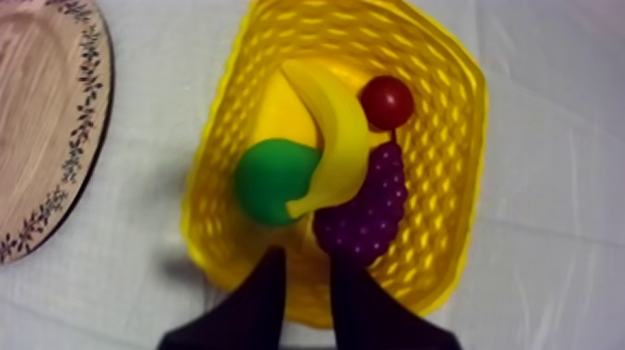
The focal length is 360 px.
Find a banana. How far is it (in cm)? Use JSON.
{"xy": [335, 130], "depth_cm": 25.5}
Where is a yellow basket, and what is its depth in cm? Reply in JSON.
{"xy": [447, 186], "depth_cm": 25.8}
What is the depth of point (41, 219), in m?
0.236
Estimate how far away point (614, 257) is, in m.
0.384
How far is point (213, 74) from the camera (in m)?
0.294
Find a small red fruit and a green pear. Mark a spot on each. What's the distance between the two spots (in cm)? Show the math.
Small red fruit: pixel (386, 100), depth ≈ 28.3 cm
Green pear: pixel (269, 181), depth ≈ 23.9 cm
Gap in the image plane ≈ 10.8 cm
Depth gap = 28.3 − 23.9 = 4.4 cm
Distance = √(gap in the image plane² + depth gap²) = √(10.8² + 4.4²) = 11.7 cm
